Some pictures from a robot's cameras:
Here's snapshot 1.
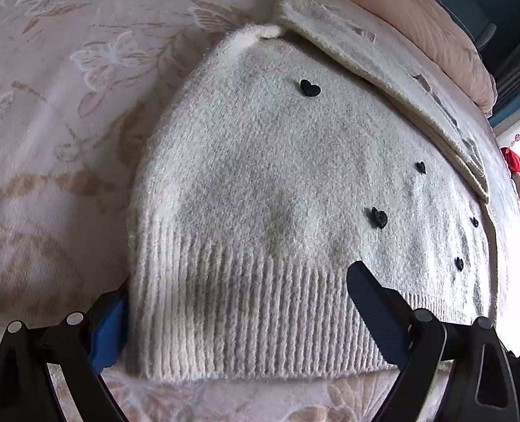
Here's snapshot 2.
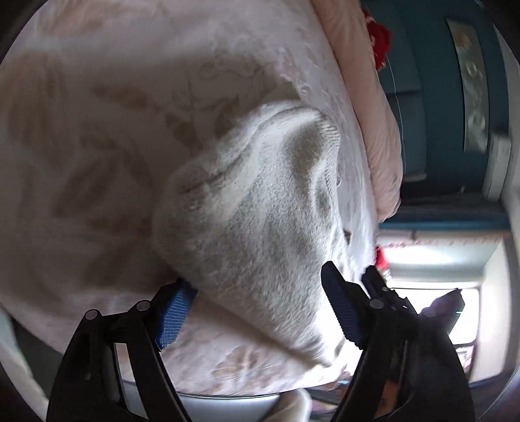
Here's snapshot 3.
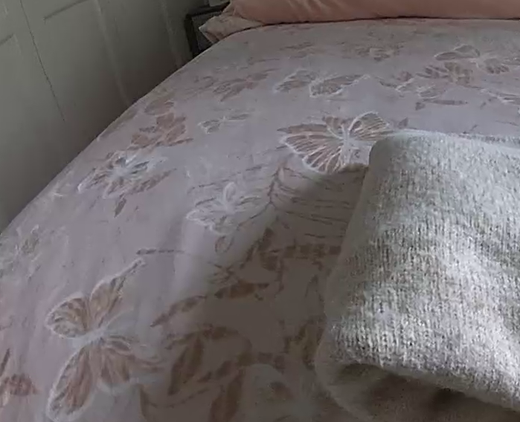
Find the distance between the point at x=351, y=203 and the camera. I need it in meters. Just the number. 0.371
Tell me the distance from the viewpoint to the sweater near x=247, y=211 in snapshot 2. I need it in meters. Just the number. 0.106
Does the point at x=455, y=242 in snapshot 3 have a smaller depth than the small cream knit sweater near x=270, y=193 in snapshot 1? no
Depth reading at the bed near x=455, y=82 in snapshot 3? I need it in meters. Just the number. 0.560
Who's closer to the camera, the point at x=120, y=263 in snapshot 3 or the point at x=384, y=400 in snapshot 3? point at x=384, y=400 in snapshot 3
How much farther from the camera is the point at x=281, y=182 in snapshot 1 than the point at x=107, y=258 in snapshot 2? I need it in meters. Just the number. 0.079
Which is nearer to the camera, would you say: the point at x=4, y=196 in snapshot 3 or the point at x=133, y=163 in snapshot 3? point at x=133, y=163 in snapshot 3
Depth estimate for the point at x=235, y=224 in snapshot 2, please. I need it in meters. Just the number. 0.101
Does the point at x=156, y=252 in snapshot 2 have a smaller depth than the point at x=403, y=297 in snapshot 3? yes
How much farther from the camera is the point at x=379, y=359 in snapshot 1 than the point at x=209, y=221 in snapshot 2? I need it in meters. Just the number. 0.036
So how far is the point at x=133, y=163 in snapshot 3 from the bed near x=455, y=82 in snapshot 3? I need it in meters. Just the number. 0.421
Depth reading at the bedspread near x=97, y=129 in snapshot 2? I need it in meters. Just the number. 0.057
